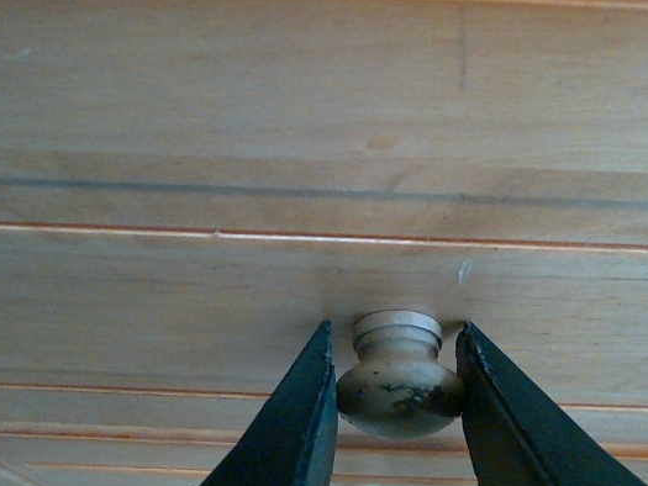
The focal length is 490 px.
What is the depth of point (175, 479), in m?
0.202
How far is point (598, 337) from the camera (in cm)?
10.3
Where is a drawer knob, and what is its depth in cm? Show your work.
Position in the image: (400, 376)
Endpoints: (400, 310), (400, 437)
Apparent size = 437 - 310 = 127 px
Physical size ≈ 2.3 cm
Depth = focal length × physical size / apparent size = 490 × 2.3 / 127 = 8.9 cm
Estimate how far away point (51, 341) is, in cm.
11.0
